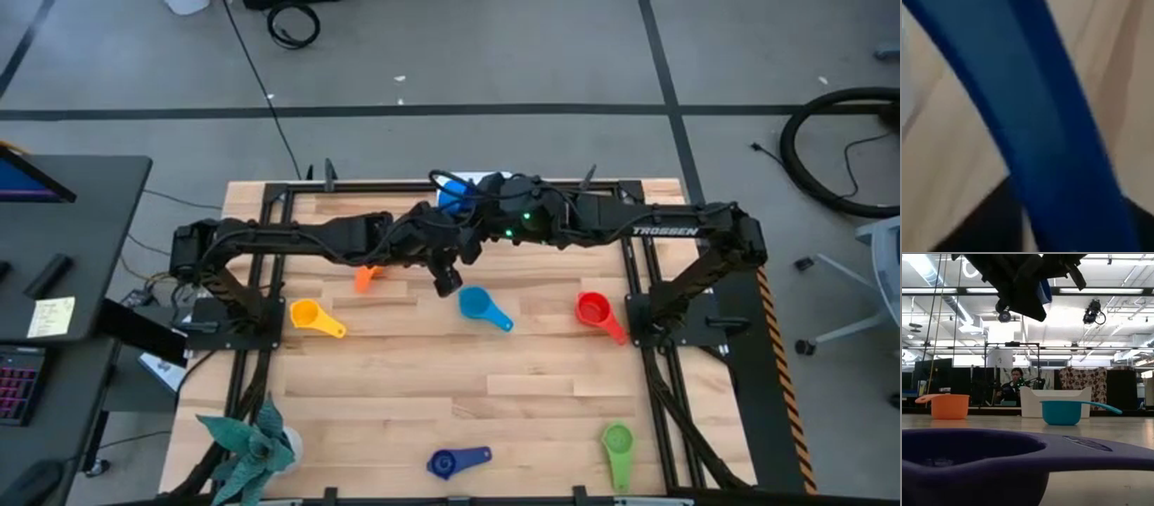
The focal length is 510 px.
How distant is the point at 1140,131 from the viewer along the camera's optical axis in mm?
349

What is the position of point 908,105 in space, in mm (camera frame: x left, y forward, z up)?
(84, 350, 15)

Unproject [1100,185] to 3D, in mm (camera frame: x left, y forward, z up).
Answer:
(-9, 66, -8)

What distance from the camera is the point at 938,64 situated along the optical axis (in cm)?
38.1

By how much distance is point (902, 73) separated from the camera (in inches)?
12.68

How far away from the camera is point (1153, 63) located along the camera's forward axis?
14.76 inches

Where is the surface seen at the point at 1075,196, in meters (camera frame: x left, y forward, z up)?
(-0.006, 0.069, -0.010)

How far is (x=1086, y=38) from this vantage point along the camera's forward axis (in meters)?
0.389

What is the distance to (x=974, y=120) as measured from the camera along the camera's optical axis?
357 millimetres

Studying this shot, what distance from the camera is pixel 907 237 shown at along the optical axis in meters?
0.317

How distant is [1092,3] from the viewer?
0.405 metres

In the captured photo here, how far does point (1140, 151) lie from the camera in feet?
1.118
